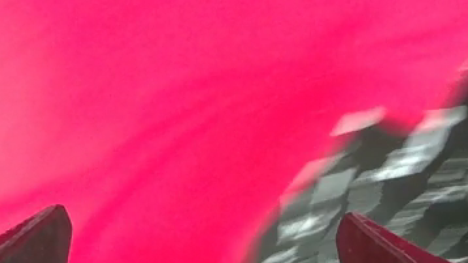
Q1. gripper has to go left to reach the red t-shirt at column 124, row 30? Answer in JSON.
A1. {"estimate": true}

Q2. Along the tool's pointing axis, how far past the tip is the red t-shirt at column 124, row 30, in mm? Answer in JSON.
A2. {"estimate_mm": 109}

